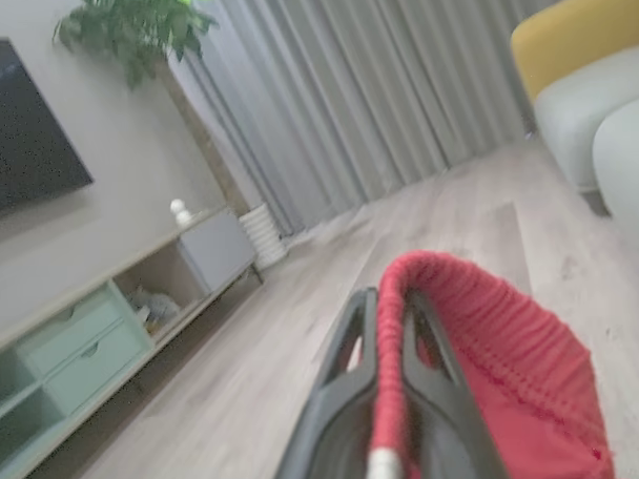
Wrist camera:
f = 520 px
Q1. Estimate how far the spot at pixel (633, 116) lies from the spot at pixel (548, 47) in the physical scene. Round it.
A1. approximately 1.5m

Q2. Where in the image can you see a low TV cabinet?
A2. (29, 388)

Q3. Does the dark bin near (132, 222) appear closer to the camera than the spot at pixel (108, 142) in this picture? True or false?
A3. not in frame

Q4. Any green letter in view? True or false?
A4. false

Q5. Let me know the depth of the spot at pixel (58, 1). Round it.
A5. approximately 3.0m

